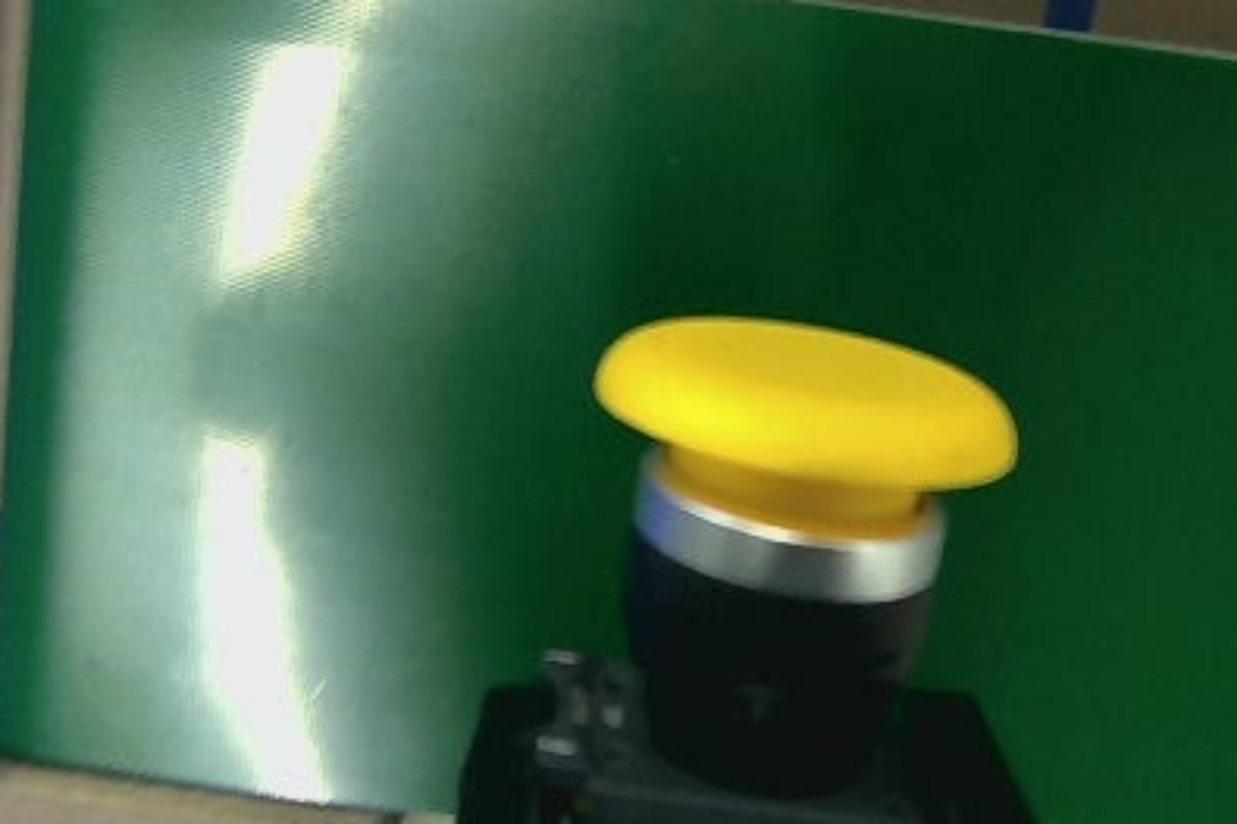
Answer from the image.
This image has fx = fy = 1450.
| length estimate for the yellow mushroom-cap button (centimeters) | 4.2 |
